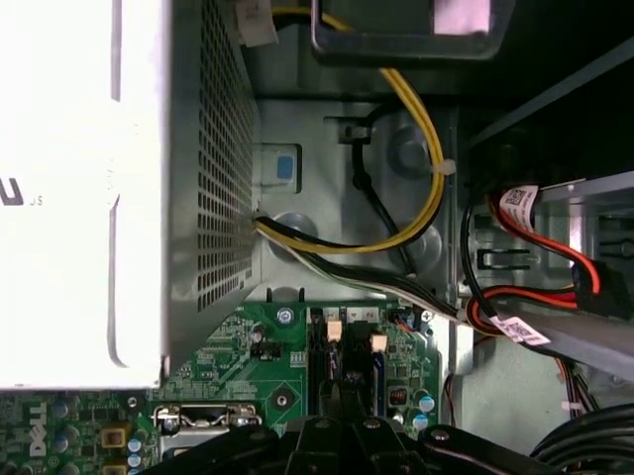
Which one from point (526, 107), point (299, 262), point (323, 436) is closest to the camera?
point (323, 436)

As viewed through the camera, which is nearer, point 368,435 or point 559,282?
point 368,435

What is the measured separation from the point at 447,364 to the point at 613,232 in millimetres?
118

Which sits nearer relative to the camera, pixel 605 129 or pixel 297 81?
pixel 605 129

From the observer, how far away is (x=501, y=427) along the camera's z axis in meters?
0.223

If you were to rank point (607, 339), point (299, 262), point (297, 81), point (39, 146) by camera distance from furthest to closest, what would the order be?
point (299, 262) → point (297, 81) → point (607, 339) → point (39, 146)

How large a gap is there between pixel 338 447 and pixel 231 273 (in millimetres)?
57

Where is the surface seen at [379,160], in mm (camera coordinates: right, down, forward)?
(35, -45, 215)

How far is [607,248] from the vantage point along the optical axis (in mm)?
214

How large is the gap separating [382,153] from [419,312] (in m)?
0.087

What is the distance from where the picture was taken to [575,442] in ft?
0.503

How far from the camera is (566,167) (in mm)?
134

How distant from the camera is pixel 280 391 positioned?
200 millimetres

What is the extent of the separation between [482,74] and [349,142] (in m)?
0.072

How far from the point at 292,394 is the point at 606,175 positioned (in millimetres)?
163

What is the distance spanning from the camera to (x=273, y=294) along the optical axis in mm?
209

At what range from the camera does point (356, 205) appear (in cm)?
21.3

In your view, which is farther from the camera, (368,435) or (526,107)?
(526,107)

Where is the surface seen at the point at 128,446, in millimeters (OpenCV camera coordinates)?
(-91, 99, 189)

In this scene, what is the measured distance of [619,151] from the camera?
112mm

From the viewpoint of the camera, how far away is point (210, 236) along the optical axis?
0.089m

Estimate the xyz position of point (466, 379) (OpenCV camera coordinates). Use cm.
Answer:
(8.6, 7.8, 22.2)

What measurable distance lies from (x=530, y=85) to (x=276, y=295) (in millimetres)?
160
